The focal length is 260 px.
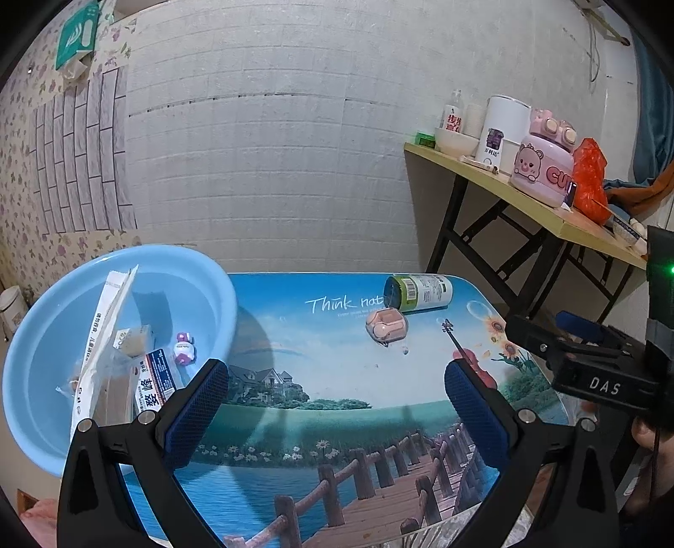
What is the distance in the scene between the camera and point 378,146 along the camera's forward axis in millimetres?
693

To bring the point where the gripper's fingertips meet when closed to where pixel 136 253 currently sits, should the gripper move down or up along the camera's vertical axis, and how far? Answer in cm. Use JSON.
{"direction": "up", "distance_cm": 7.1}

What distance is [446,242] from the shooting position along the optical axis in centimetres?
79.0

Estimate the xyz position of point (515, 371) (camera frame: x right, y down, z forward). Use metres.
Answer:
(0.239, 0.114, 0.271)

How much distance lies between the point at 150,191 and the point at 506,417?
0.951 metres

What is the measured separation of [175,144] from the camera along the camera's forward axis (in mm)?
579

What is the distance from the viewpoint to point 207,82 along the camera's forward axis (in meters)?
0.487

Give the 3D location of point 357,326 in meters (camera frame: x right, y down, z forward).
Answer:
(0.026, 0.051, 0.317)

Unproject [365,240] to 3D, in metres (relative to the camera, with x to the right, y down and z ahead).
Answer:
(0.099, -0.156, 0.888)

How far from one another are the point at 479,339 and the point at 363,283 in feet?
0.639

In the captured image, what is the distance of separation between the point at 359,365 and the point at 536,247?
53.6 centimetres

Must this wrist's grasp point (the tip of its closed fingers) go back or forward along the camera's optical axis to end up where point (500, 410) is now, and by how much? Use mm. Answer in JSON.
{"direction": "back", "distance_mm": 65}

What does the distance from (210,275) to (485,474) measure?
0.315 metres

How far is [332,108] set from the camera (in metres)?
0.605

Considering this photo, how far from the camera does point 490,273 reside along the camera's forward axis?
1.847 ft

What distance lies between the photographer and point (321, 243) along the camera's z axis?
0.871 m

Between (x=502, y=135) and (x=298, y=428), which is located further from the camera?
(x=502, y=135)

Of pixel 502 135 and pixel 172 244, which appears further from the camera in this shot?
pixel 172 244

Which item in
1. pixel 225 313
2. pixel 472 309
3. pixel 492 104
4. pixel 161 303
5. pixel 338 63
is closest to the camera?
pixel 225 313

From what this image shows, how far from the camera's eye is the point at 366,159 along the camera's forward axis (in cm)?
71.3

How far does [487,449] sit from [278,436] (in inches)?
7.03

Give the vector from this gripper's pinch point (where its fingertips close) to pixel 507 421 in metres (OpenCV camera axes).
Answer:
(0.054, 0.008, -0.071)

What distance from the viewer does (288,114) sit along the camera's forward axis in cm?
60.1

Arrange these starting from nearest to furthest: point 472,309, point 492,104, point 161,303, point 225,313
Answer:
point 225,313
point 161,303
point 472,309
point 492,104

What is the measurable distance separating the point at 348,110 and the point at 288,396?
721 mm

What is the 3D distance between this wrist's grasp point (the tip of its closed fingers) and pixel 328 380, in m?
0.131

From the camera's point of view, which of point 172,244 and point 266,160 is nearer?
point 266,160
